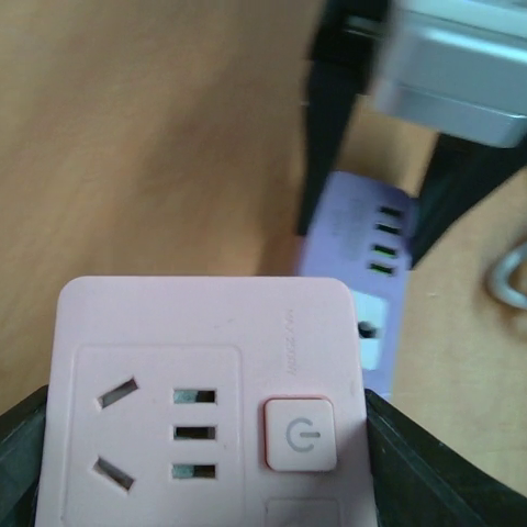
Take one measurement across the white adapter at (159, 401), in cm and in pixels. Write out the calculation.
True size ≈ 5.7 cm
Endpoints: (48, 401), (363, 401)
Apparent size = 363 - 48 = 315 px
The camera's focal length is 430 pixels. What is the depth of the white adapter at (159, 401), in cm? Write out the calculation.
Depth = focal length × true size / apparent size = 430 × 5.7 / 315 = 7.8 cm
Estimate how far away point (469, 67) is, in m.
0.107
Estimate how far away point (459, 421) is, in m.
0.208
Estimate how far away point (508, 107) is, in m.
0.110
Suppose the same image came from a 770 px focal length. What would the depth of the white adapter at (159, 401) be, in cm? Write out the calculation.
Depth = focal length × true size / apparent size = 770 × 5.7 / 315 = 13.9 cm
